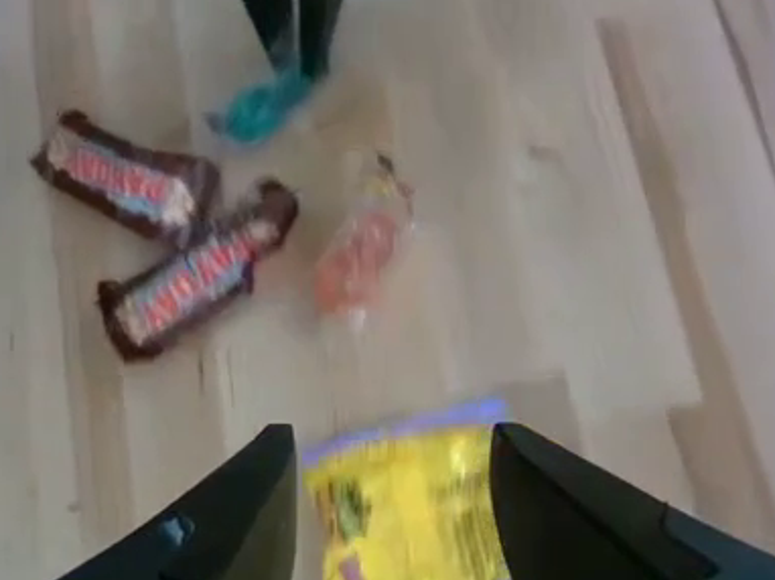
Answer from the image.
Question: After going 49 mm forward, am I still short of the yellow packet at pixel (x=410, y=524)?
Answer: Yes

